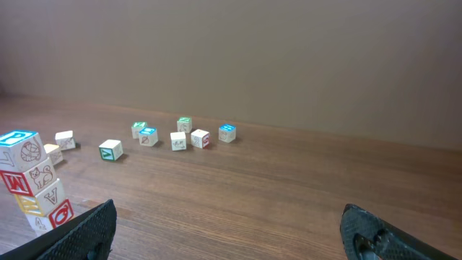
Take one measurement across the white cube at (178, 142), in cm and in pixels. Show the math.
Real size: about 3.9 cm
Edges: (177, 132), (179, 150)
Apparent size = sqrt((179 - 177)^2 + (150 - 132)^2) = 18 px
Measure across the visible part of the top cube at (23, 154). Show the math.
Real size: about 4.2 cm
Edges: (23, 130), (23, 171)
Apparent size = 171 - 130 = 41 px
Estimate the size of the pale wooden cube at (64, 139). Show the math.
Real size: about 3.9 cm
Edges: (63, 131), (66, 149)
Apparent size = sqrt((66 - 63)^2 + (149 - 131)^2) = 18 px
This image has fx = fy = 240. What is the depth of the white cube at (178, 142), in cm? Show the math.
Depth = focal length * real size / apparent size = 240 * 3.9 / 18 = 52.0 cm
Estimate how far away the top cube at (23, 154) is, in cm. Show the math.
Depth = focal length * real size / apparent size = 240 * 4.2 / 41 = 24.6 cm
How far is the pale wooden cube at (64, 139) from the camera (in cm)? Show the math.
Depth = focal length * real size / apparent size = 240 * 3.9 / 18 = 52.0 cm
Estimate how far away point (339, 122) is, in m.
0.580
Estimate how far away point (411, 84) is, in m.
0.503
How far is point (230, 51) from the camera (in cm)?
58.0
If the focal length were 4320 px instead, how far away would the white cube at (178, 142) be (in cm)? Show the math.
Depth = focal length * real size / apparent size = 4320 * 3.9 / 18 = 936.0 cm
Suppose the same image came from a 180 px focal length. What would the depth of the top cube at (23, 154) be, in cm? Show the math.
Depth = focal length * real size / apparent size = 180 * 4.2 / 41 = 18.4 cm
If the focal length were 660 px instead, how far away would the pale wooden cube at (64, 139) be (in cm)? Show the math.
Depth = focal length * real size / apparent size = 660 * 3.9 / 18 = 143.0 cm
